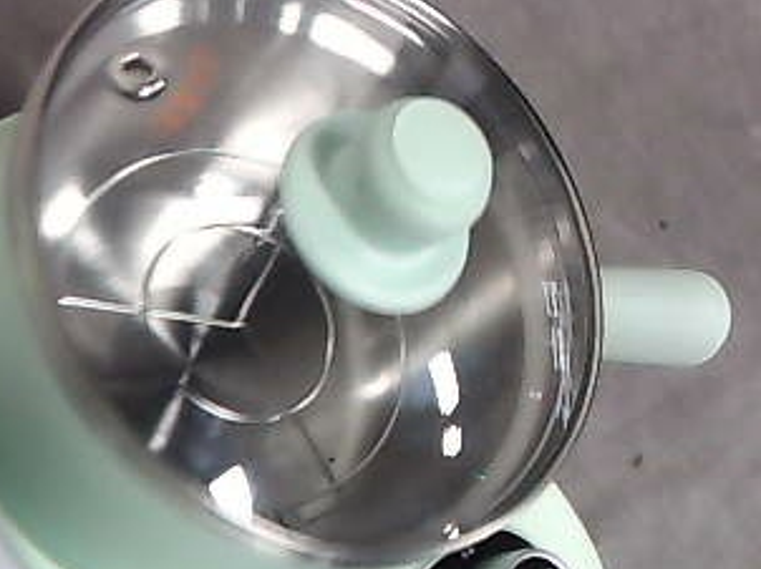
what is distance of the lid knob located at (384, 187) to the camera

24.1 centimeters.

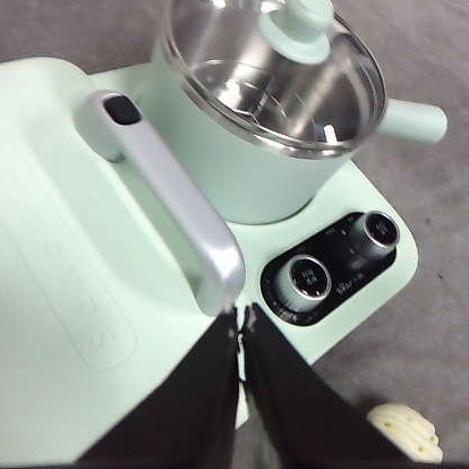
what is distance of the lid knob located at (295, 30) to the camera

30.6 centimeters.

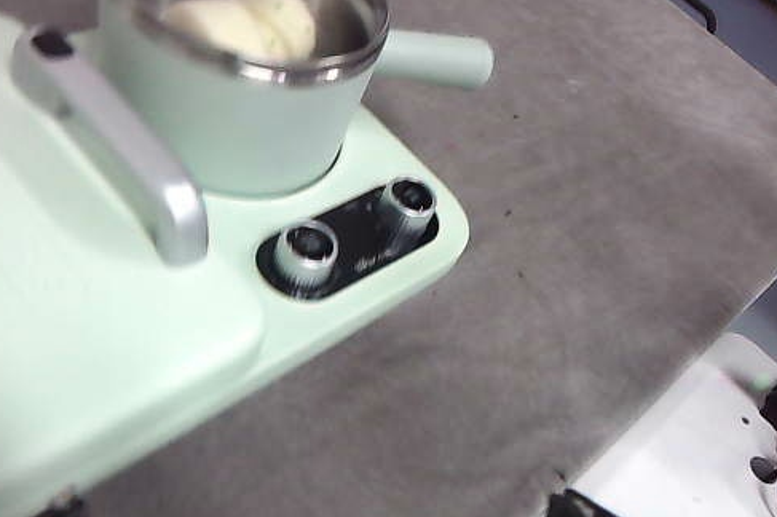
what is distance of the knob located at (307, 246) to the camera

38.7 centimeters.

